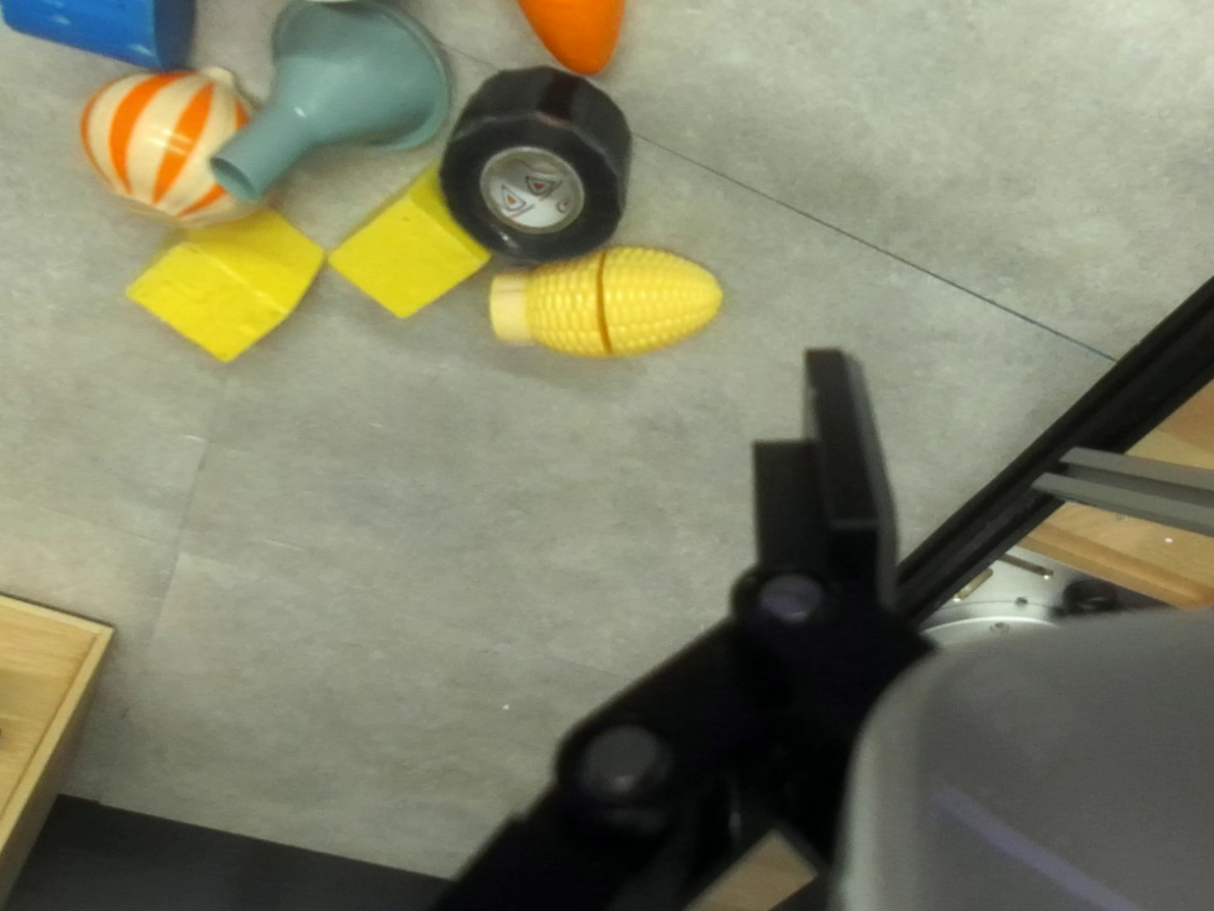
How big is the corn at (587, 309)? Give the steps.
Physical size: about 8.0 cm
Opposite edges: (494, 332), (716, 279)
Apparent size = sqrt((716 - 494)^2 + (332 - 279)^2) = 228 px
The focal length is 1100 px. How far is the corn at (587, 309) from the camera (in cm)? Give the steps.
Distance from the camera = focal length * physical size / apparent size = 1100 * 8.0 / 228 = 38.6 cm
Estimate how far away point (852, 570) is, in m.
0.111
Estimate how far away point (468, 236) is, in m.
0.354
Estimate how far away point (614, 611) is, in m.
0.553
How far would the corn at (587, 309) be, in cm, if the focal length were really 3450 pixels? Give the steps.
Distance from the camera = focal length * physical size / apparent size = 3450 * 8.0 / 228 = 121.1 cm
